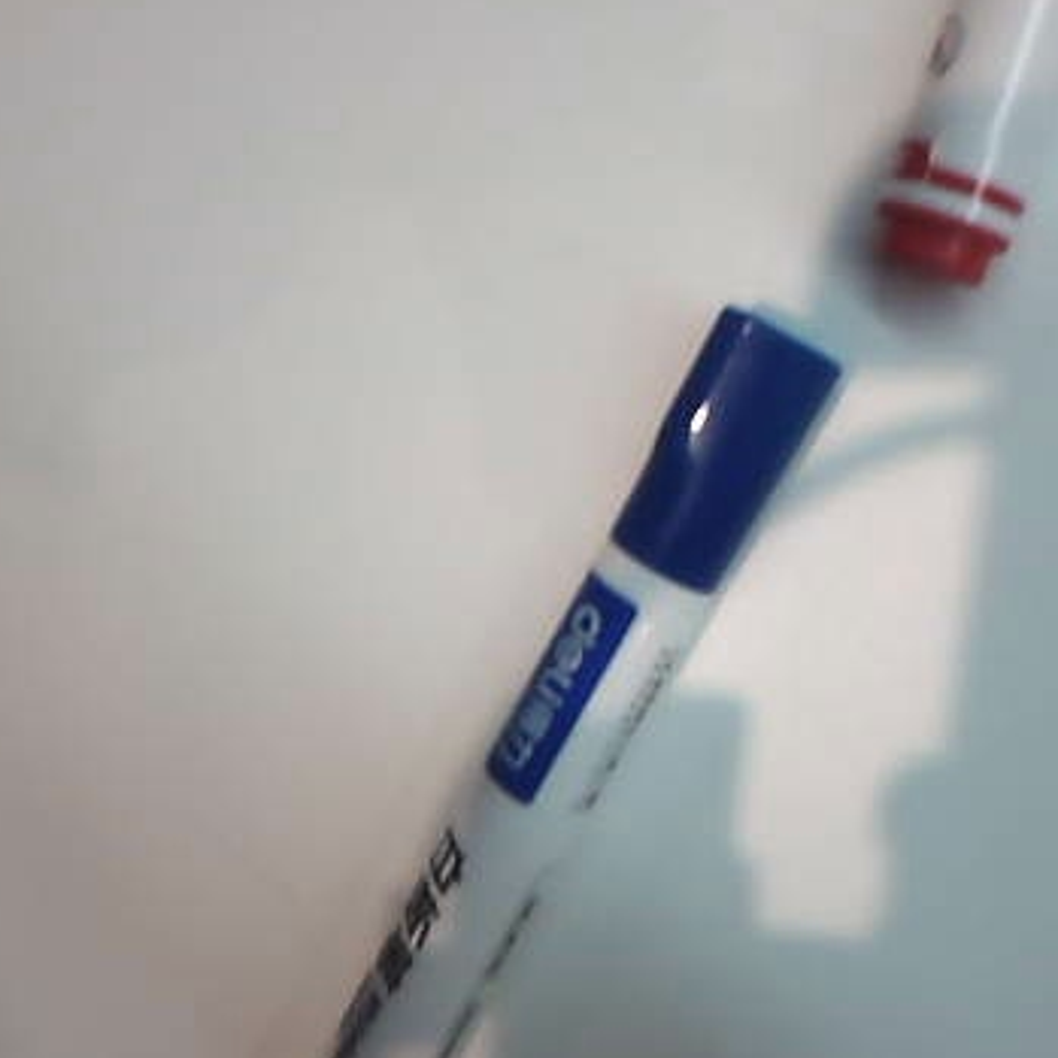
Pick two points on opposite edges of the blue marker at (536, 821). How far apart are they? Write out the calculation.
True span ≈ 1.4 cm
Edge pixels: (476, 789), (572, 841)
Span in the image = √((572 − 476)² + (841 − 789)²) = 109 px
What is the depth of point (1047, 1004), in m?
0.170
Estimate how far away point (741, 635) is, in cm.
17.4
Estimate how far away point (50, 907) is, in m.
0.204
